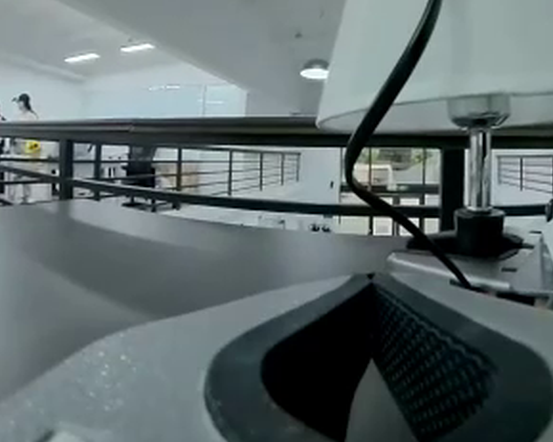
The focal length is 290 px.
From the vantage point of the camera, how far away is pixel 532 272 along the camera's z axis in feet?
0.40

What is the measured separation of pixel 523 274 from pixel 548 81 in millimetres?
109

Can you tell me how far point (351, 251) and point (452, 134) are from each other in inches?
14.81

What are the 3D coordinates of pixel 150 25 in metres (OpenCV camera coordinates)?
(-1.547, -1.998, 2.805)

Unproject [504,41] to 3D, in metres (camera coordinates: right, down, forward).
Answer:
(0.082, -0.064, 0.070)

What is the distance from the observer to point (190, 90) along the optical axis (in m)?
5.42

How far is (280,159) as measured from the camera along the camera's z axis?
7063 mm

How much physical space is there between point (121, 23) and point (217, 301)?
10.895 ft

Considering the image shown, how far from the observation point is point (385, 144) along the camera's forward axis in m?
0.65

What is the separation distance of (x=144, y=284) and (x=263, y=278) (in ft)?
0.52

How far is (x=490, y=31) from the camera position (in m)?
0.07

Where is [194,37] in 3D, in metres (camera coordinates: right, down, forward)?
(-1.216, -2.265, 3.391)

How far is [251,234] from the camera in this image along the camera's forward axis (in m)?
0.66

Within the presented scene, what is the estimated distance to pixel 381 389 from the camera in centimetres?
20.9

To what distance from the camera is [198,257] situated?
51.3 centimetres

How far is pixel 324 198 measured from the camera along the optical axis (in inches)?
306.01
